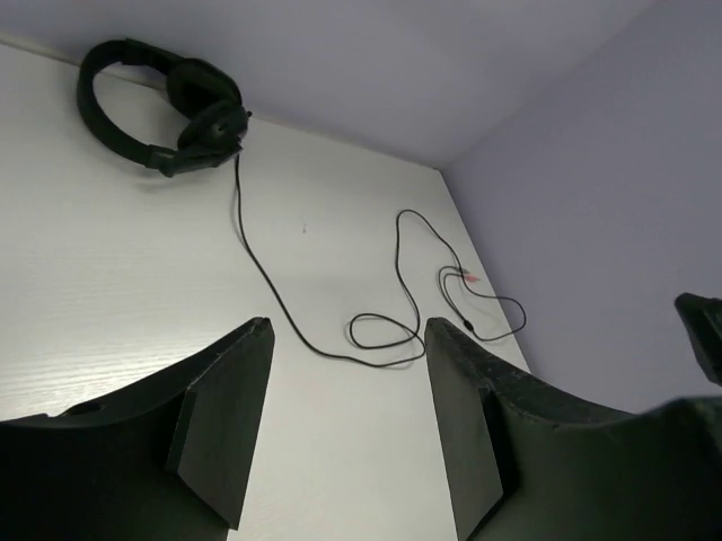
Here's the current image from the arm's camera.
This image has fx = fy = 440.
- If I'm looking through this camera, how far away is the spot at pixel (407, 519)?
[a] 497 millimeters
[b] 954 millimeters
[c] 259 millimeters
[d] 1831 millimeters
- [a] 497 millimeters
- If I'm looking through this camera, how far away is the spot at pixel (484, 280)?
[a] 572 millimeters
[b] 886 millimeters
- [b] 886 millimeters
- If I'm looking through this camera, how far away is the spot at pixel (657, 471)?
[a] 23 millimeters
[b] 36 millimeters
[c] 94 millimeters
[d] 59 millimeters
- [b] 36 millimeters
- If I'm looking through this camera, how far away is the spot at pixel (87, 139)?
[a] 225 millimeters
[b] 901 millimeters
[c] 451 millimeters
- [c] 451 millimeters
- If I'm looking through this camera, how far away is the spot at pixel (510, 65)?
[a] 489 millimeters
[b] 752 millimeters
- [b] 752 millimeters
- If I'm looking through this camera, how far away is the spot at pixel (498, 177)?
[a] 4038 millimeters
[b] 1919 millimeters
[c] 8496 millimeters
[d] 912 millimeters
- [d] 912 millimeters
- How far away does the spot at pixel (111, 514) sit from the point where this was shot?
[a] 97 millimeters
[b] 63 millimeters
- [b] 63 millimeters
